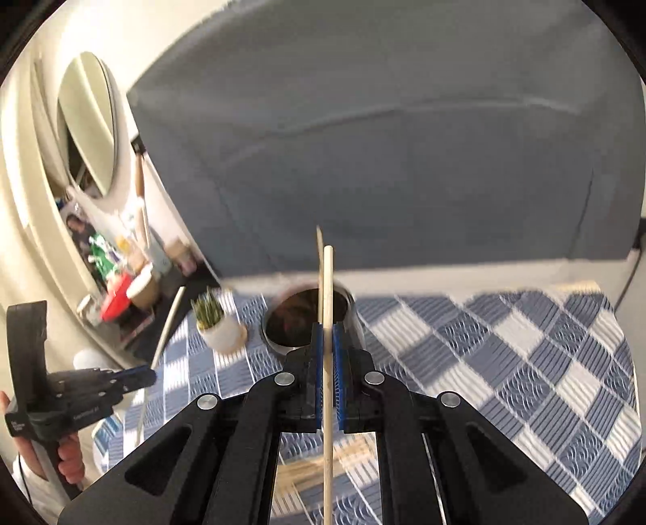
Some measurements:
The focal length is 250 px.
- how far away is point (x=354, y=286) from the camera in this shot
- 501 mm.
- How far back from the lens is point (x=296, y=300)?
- 298 mm.
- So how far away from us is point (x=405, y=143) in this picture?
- 329 mm.
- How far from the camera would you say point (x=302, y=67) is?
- 288 mm.
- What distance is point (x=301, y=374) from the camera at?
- 86 mm.
